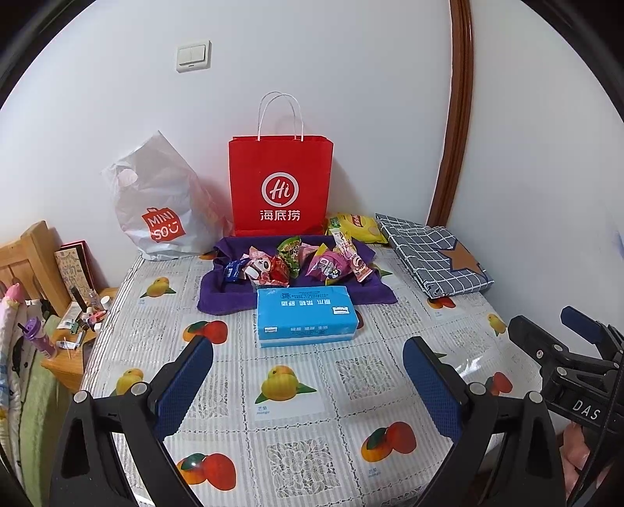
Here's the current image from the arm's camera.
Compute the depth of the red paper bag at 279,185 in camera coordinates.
Looking through the camera, the red paper bag at 279,185 is about 0.52m away.
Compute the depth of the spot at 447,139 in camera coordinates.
Looking through the camera, the spot at 447,139 is about 0.62m away.
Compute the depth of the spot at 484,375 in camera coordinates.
Looking through the camera, the spot at 484,375 is about 0.32m away.
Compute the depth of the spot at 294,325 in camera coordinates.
Looking through the camera, the spot at 294,325 is about 0.34m away.
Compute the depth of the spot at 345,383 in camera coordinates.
Looking through the camera, the spot at 345,383 is about 0.33m away.
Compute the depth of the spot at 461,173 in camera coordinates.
Looking through the camera, the spot at 461,173 is about 0.64m away.
